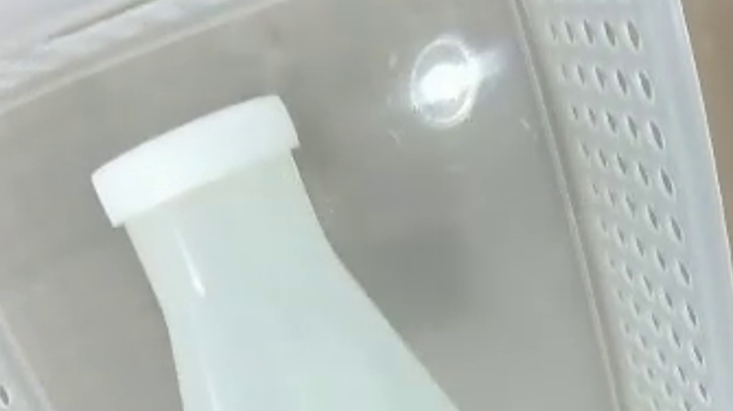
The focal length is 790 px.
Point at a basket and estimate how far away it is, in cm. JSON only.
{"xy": [495, 103], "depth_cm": 22.8}
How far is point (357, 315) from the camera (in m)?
0.193
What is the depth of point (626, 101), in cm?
18.2
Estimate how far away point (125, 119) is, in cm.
22.0
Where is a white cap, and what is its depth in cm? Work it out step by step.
Pixel: (228, 141)
Edge pixels: (98, 197), (287, 116)
Size in pixels = √((287 - 98)² + (197 - 116)²) = 206 px
True size ≈ 4.9 cm
Depth = focal length × true size / size in pixels = 790 × 4.9 / 206 = 18.8 cm
